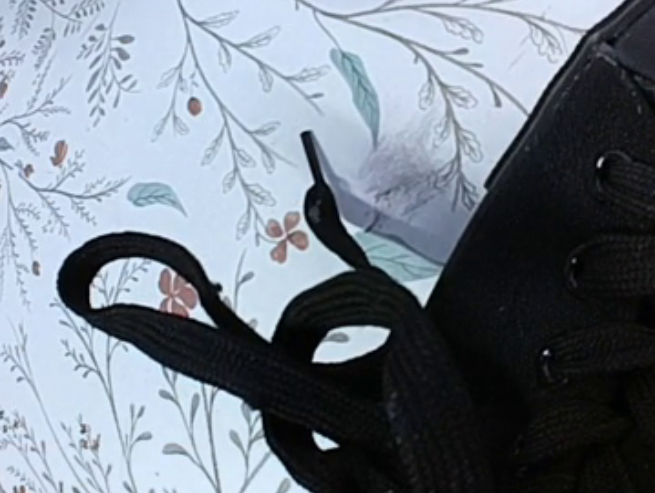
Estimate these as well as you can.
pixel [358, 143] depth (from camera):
0.168 meters
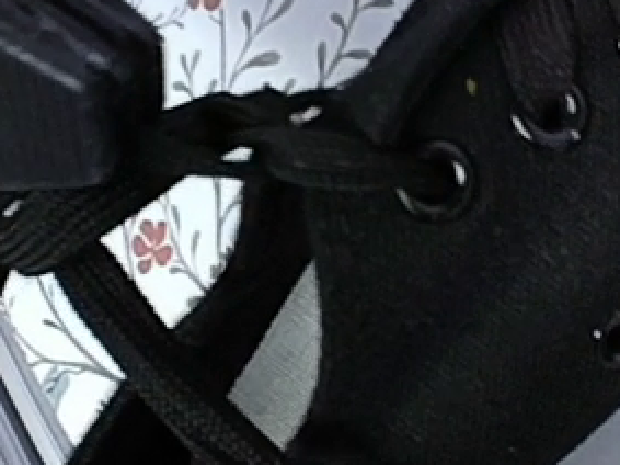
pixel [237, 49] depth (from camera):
0.196 meters
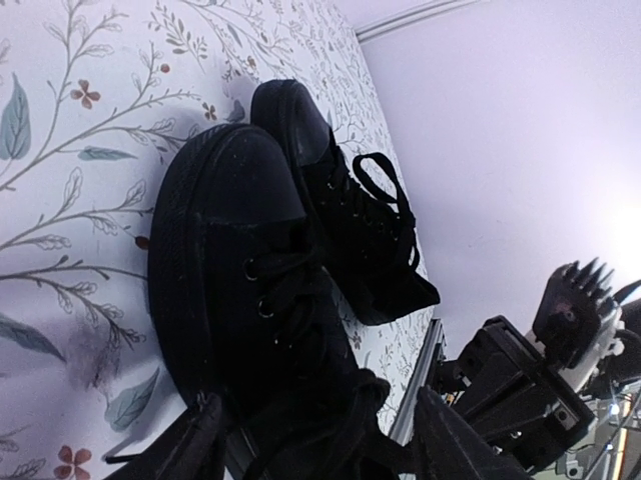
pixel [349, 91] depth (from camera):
0.501 meters
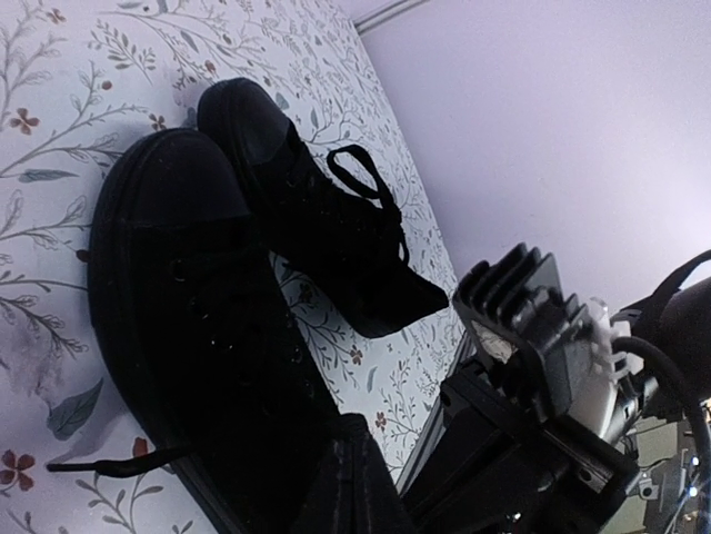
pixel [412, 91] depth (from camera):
0.747 meters
